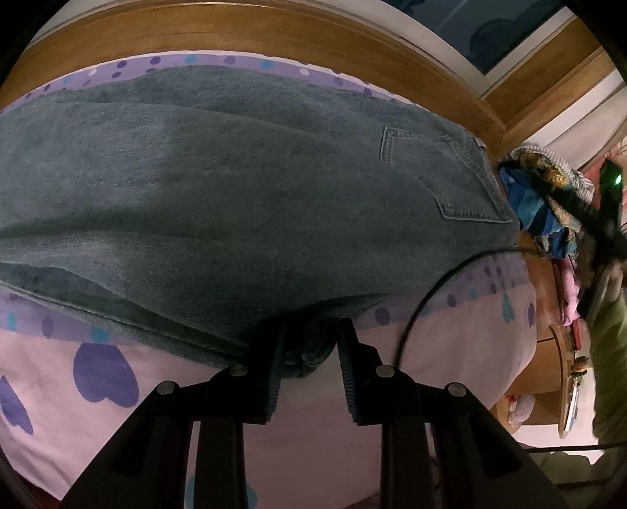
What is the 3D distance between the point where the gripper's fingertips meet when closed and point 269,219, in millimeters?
64

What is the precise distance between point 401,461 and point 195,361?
0.12 m

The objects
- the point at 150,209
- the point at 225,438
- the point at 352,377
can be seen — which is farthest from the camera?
the point at 150,209

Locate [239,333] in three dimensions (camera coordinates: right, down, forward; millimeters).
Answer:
(-39, 37, 121)

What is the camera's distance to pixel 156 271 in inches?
4.09

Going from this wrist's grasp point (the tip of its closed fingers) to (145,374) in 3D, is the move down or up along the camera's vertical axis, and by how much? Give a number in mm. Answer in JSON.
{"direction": "down", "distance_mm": 31}

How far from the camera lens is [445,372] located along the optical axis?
0.18 meters

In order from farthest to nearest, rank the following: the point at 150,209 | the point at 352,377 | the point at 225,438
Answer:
1. the point at 150,209
2. the point at 352,377
3. the point at 225,438

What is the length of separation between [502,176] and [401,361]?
531 millimetres

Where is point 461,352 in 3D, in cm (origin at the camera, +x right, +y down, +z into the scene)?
(14.5, 8.7, 19.3)

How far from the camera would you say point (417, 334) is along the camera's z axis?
18.1cm

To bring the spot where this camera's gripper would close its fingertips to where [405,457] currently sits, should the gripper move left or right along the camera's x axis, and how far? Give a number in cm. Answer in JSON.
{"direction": "right", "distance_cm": 2.3}

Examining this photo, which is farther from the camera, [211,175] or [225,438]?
[211,175]

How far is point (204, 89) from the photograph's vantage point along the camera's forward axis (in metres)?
0.15

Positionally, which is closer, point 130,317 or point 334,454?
point 130,317

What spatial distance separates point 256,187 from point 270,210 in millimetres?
18

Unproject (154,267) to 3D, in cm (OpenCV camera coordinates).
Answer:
(-8.0, 0.2, 10.4)

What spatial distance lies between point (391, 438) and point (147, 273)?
0.12 meters

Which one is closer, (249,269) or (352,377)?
(352,377)

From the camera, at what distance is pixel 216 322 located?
11.7 centimetres

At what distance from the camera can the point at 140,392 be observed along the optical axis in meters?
0.10

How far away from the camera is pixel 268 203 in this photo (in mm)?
136

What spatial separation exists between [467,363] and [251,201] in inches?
9.59

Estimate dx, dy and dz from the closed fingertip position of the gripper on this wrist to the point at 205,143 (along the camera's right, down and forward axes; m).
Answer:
(-0.070, -0.113, 0.003)

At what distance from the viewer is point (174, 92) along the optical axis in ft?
0.47

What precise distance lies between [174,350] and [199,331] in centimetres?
2.0

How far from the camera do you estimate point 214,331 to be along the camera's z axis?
117 millimetres
